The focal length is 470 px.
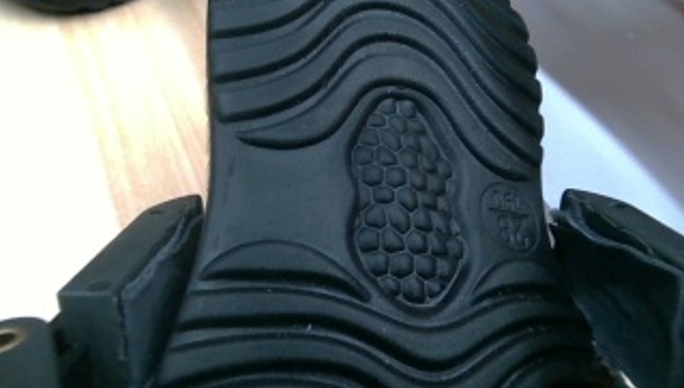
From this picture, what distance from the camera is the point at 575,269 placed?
0.085m

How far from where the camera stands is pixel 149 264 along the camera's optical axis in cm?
7.0

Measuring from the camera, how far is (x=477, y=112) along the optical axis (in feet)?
0.277

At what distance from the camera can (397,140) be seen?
8.0 cm

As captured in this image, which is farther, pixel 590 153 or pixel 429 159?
pixel 590 153

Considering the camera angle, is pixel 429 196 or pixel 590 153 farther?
pixel 590 153

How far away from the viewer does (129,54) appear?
0.178 meters

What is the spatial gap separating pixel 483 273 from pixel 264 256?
0.115ft

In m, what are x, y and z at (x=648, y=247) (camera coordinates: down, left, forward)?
(0.008, -0.047, 0.071)

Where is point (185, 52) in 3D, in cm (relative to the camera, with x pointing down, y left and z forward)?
(-5.7, 6.3, 18.5)

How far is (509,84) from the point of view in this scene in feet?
0.289

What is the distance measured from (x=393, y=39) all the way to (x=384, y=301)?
4.6 centimetres

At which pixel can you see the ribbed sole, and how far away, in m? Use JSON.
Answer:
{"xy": [369, 209], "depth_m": 0.075}

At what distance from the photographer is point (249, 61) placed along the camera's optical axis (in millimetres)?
78

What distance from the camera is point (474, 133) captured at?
84 mm

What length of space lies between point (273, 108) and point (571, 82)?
179 millimetres

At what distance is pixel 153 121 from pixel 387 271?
0.123m
